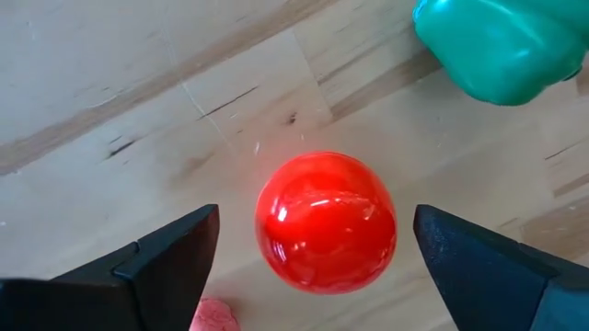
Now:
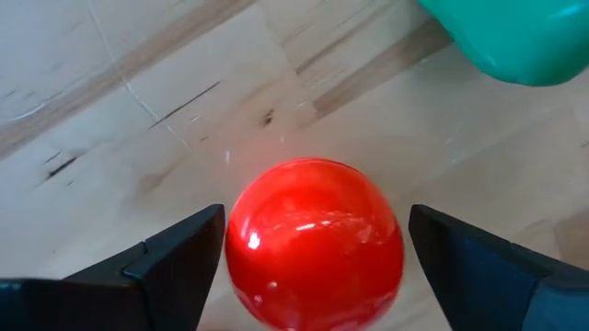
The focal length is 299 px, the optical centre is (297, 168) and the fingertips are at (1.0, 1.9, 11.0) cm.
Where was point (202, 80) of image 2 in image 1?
[243, 84]
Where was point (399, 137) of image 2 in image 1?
[398, 140]
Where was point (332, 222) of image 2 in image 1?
[342, 200]
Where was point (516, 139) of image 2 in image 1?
[492, 149]
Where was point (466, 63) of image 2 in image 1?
[453, 85]
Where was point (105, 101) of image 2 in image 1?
[163, 96]
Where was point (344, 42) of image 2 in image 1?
[358, 62]
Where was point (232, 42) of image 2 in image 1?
[269, 56]
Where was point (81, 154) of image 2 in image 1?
[138, 139]
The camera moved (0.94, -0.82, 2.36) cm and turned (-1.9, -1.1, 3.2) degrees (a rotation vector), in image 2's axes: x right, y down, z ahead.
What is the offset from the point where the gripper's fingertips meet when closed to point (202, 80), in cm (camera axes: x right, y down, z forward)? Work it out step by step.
Match in image 1: (243, 84)
Lens distortion: small
With the camera's turn undone = (243, 84) rotated by (1.9, 1.1, -3.2) degrees = (244, 77)
Disparity in x = 244 - 202 = 42 px
Pixels from centre = 244 - 297 = -53 px
Depth = (focal length * move right - pixels from centre * move ahead) / disparity = (299 * 0.94 - (-53) * 2.36) / 42 = (281.06 - (-125.08)) / 42 = 406.14 / 42 = 9.7 cm
Right of the camera = (x - centre x) * depth / focal length = (202 - 297) * 9.7 / 299 = -3.1 cm
Down from the camera = (y - centre y) * depth / focal length = (80 - 168) * 9.7 / 299 = -2.9 cm
From the fingertips = (right, down, depth) - fingertips = (-3.1, -2.9, 9.7) - (1.0, 1.9, 11.0) = (-4.1, -4.8, -1.3) cm
If I closed now, would that point be between the fingertips? no
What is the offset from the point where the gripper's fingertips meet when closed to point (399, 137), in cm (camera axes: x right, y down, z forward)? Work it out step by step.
Match in image 1: (398, 140)
Lens distortion: small
With the camera's turn undone = (398, 140) rotated by (1.9, 1.1, -3.2) degrees = (403, 124)
Disparity in y = 124 - 137 = -13 px
Pixels from centre = 124 - 168 = -44 px
Depth = (focal length * move down - pixels from centre * move ahead) / disparity = (299 * (-0.82) - (-44) * 2.36) / (-13) = (-245.18 - (-103.84)) / (-13) = -141.34 / (-13) = 10.9 cm
Right of the camera = (x - centre x) * depth / focal length = (399 - 297) * 10.9 / 299 = 3.7 cm
Down from the camera = (y - centre y) * depth / focal length = (137 - 168) * 10.9 / 299 = -1.1 cm
From the fingertips = (right, down, depth) - fingertips = (3.7, -1.1, 10.9) - (1.0, 1.9, 11.0) = (2.7, -3.0, -0.1) cm
If I closed now, would that point be between the fingertips? no
